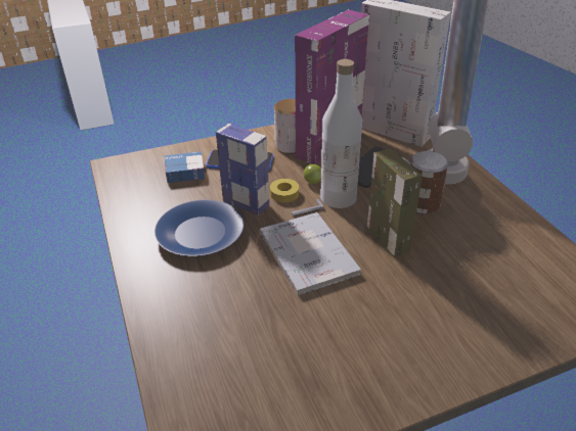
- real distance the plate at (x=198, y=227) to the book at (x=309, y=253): 234 mm.
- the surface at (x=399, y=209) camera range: 969 mm.
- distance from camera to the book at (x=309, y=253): 1029 mm.
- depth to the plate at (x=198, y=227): 1109 mm.
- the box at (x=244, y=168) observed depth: 1087 mm.
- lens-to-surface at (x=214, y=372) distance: 846 mm.
